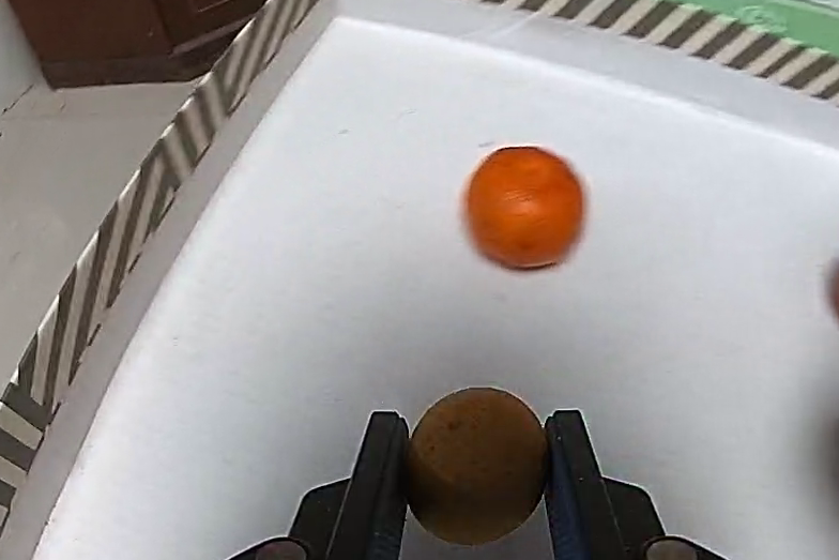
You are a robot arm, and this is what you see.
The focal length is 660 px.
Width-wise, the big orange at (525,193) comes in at 3.0 centimetres.
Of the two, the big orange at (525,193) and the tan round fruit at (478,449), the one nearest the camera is the tan round fruit.
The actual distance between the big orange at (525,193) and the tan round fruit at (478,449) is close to 7.6 centimetres.
